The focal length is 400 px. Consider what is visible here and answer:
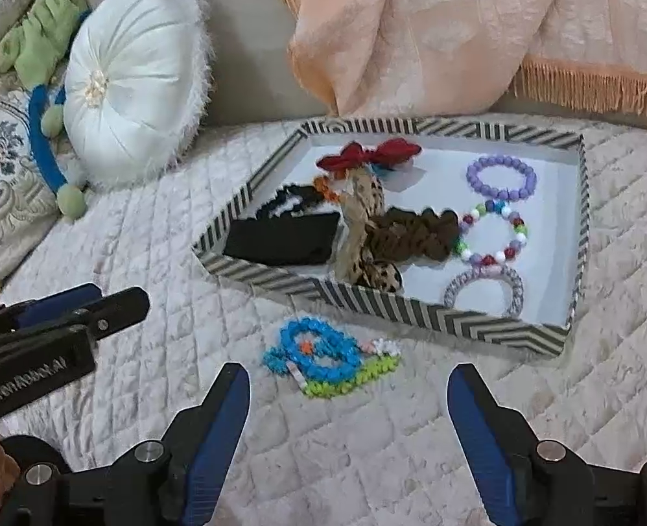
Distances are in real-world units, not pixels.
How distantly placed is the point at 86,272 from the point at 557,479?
569 mm

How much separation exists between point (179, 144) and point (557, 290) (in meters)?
0.552

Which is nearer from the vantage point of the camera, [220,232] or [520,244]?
[520,244]

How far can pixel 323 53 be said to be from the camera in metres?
0.481

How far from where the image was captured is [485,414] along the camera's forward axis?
0.288 feet

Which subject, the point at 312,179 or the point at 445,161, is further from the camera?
the point at 312,179

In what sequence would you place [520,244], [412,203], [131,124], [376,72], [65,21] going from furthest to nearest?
1. [65,21]
2. [131,124]
3. [376,72]
4. [412,203]
5. [520,244]

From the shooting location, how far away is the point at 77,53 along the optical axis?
22.95 inches

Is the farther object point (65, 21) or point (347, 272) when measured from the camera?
point (65, 21)

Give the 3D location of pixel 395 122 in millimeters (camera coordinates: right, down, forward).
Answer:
(78, -156, 420)

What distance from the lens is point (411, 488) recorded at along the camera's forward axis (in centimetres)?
19.8

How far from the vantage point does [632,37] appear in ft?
0.916

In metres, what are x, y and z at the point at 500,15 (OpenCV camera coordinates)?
(0.186, -0.268, 0.339)

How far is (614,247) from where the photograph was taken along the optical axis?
0.858 ft

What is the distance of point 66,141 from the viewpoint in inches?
27.32

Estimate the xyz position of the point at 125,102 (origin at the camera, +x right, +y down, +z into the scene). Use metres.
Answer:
(-0.321, -0.257, 0.552)

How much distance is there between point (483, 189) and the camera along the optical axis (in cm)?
34.3

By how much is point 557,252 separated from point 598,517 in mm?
260

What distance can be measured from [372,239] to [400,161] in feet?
0.378

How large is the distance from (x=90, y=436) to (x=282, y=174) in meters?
0.351

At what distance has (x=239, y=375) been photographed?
0.112 m

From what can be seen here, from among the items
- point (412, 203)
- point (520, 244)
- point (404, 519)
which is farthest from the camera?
point (412, 203)

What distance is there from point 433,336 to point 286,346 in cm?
10.6
